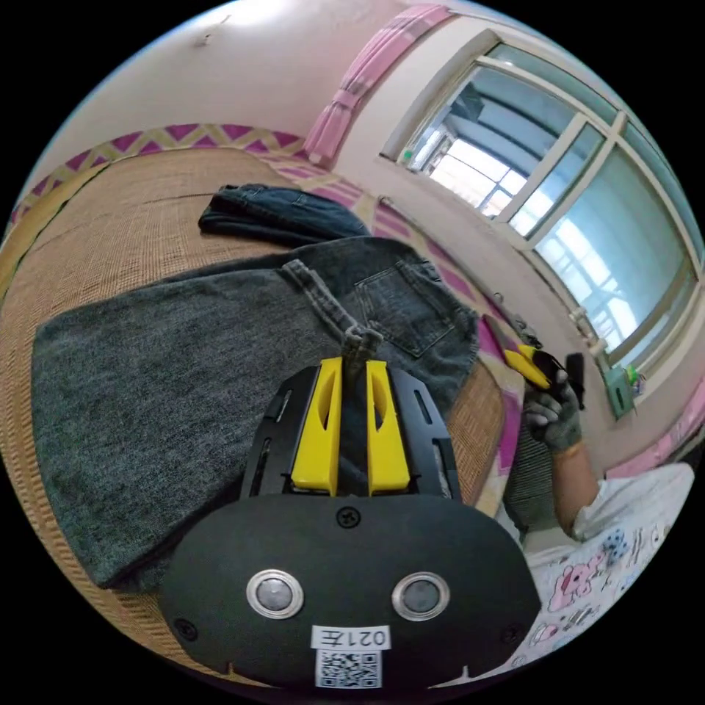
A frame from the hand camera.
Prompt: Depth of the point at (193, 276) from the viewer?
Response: 170 mm.

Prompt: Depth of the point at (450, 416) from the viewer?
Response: 247 mm.

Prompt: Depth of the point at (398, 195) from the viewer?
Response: 1002 mm.

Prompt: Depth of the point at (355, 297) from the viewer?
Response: 282 mm.

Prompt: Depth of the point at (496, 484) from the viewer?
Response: 223 mm.

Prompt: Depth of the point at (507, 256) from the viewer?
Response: 809 mm.

